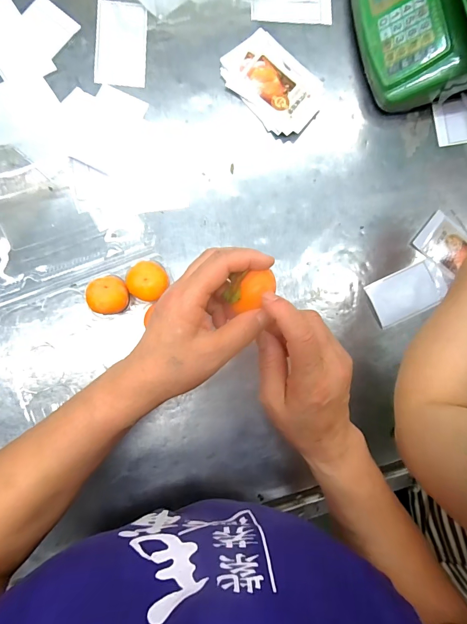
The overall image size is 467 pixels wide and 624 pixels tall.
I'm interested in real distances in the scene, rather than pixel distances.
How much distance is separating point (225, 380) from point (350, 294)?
0.719 feet

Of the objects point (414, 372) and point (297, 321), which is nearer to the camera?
point (297, 321)

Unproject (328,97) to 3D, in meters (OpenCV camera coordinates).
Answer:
(0.140, -0.317, 0.491)

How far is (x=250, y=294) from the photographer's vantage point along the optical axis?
266 mm

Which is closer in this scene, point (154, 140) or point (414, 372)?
point (414, 372)

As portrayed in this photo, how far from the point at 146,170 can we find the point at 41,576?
446 mm

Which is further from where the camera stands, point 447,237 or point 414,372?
point 447,237

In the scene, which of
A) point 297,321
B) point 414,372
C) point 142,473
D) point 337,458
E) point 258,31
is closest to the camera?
point 297,321

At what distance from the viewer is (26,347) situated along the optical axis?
43.4cm

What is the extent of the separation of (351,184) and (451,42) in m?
0.201

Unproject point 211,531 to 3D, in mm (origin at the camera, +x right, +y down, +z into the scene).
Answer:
(-17, 167, 252)

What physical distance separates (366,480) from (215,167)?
16.58 inches

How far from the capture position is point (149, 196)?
1.519 ft

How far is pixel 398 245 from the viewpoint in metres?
0.495

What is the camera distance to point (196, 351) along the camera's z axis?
0.239 m

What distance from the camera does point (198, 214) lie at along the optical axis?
467 millimetres

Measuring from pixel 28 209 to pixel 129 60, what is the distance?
9.92 inches

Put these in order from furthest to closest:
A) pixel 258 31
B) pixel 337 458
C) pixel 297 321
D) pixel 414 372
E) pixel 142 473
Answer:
pixel 258 31, pixel 142 473, pixel 414 372, pixel 337 458, pixel 297 321

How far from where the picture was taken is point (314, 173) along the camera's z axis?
0.486 meters

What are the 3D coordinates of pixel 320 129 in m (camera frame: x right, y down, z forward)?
(0.129, -0.271, 0.493)

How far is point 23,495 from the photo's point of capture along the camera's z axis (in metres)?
0.238

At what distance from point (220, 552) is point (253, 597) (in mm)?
38

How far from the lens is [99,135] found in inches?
17.95
